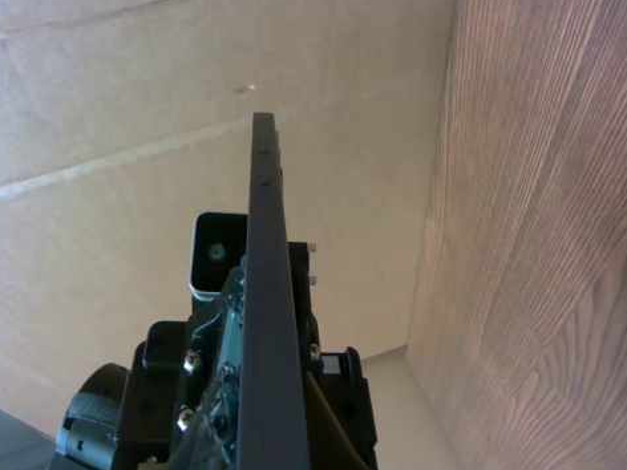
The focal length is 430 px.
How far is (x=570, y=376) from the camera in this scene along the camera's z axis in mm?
473

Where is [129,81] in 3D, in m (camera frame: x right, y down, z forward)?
(-0.178, -0.148, 0.401)

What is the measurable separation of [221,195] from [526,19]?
36.0 cm

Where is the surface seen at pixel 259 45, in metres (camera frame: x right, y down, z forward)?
(-0.053, -0.185, 0.416)

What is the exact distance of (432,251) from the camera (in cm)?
70.3

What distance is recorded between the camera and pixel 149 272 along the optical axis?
0.590m

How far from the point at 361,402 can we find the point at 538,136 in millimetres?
323

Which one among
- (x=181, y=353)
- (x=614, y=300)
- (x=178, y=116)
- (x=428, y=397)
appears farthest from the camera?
(x=428, y=397)

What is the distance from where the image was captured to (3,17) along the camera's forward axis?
0.333 meters

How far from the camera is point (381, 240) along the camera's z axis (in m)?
0.701

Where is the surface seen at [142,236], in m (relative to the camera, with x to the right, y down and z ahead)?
(-0.221, 0.003, 0.541)

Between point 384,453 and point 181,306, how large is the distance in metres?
0.590

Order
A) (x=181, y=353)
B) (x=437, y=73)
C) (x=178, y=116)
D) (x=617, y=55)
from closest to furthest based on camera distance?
(x=181, y=353) → (x=617, y=55) → (x=178, y=116) → (x=437, y=73)

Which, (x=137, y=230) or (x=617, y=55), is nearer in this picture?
(x=617, y=55)

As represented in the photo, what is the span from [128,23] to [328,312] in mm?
585

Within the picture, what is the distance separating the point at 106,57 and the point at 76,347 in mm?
477

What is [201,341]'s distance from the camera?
16.5 cm

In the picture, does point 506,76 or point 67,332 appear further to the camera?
point 67,332

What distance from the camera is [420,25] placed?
455mm

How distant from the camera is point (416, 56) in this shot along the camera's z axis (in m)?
0.479

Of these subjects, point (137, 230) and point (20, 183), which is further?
point (137, 230)

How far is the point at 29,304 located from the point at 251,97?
41.9 centimetres

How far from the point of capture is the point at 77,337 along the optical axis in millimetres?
641
